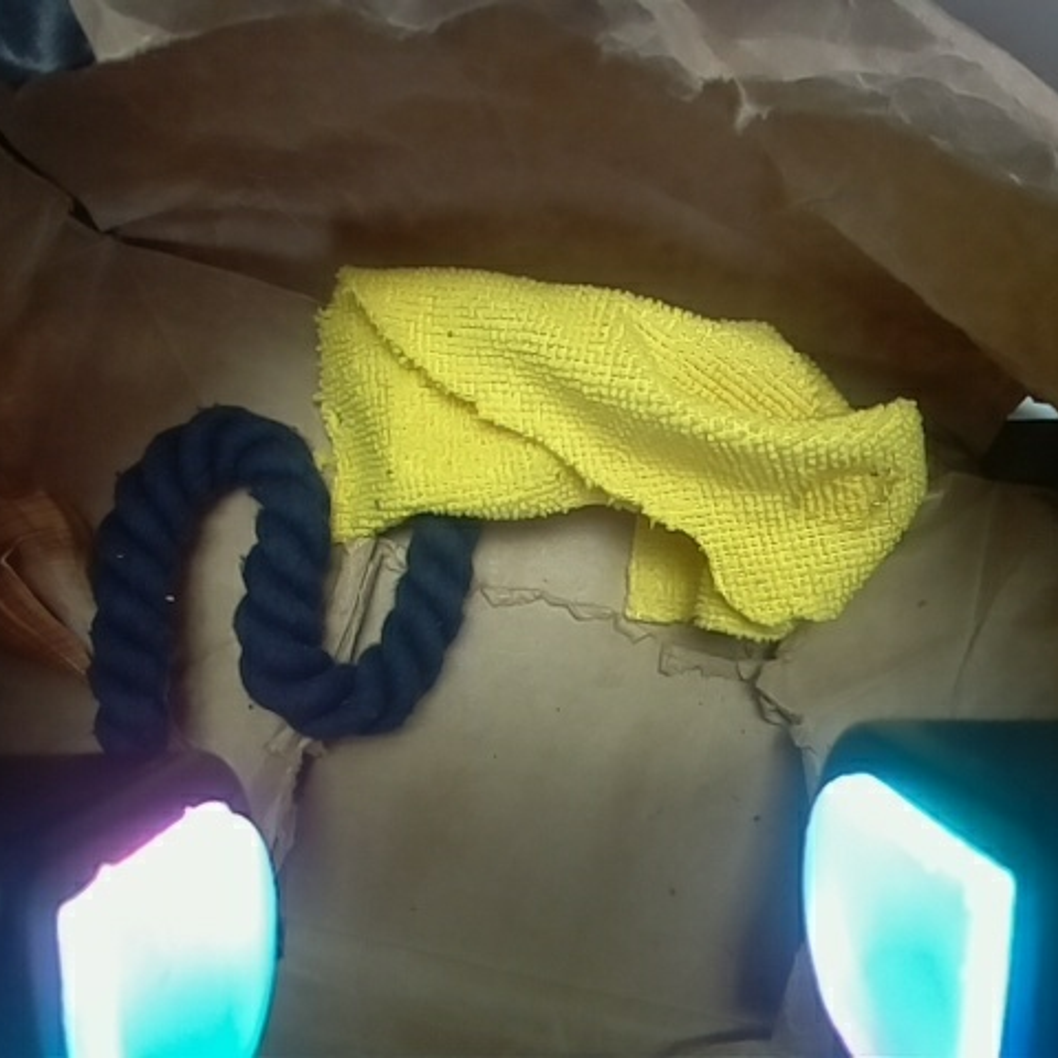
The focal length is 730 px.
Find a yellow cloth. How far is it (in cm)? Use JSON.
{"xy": [486, 395], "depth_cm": 15.5}
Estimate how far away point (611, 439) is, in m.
0.15
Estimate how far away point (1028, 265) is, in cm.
9.8
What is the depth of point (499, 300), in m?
0.15
